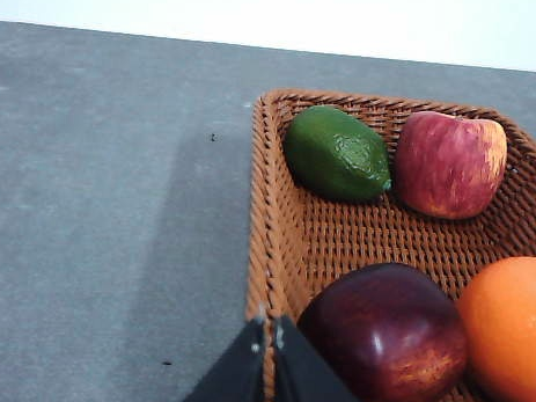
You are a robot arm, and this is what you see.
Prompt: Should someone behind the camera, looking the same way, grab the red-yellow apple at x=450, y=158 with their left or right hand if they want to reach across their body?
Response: Left

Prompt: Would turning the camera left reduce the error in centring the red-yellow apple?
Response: No

